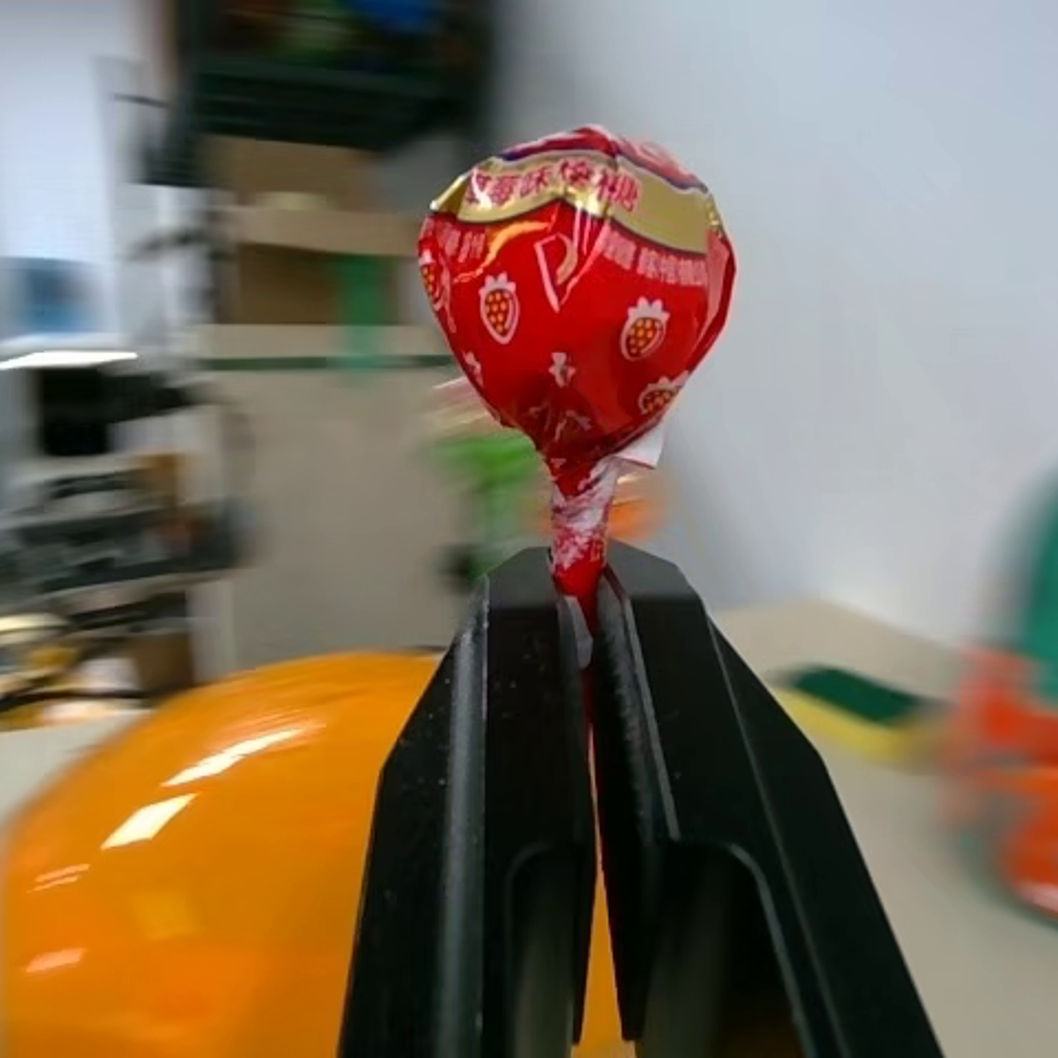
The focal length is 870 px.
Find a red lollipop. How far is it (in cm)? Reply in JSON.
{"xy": [578, 276], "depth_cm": 7.9}
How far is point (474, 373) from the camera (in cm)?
8.8
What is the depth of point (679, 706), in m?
0.067
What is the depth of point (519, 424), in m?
0.089
